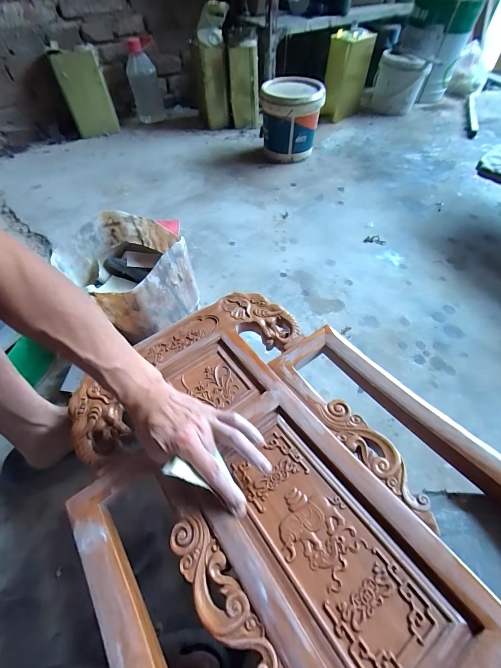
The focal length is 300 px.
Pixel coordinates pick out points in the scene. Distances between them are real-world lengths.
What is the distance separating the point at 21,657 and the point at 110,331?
0.428 metres

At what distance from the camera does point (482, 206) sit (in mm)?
897

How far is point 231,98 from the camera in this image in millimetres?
1213

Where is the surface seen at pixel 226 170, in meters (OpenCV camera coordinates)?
(-0.084, -0.566, 1.039)

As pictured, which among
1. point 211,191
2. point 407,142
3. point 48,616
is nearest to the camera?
point 48,616

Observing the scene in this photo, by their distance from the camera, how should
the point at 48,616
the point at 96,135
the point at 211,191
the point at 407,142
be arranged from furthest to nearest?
the point at 96,135 > the point at 407,142 > the point at 211,191 > the point at 48,616

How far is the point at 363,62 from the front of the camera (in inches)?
44.34

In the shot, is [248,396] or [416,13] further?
[416,13]

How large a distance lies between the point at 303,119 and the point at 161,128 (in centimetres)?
67.9

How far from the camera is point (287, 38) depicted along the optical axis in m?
1.109

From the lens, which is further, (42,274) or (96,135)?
(96,135)

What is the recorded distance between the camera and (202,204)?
93.3cm

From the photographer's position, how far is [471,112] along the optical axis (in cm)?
124.8

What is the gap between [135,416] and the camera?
34.8 cm

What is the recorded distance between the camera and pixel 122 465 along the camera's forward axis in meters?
0.372

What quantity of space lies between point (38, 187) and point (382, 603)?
4.324ft

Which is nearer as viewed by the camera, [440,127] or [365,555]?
[365,555]

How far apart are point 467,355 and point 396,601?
0.503 meters

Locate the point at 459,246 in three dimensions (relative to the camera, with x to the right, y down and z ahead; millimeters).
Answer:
(555, -233, 797)

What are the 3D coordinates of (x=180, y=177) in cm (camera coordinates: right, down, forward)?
(-24.2, -53.7, 103.1)

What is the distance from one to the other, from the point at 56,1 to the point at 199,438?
1.590m

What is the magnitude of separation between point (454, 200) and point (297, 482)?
0.993m

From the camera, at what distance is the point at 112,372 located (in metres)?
0.337
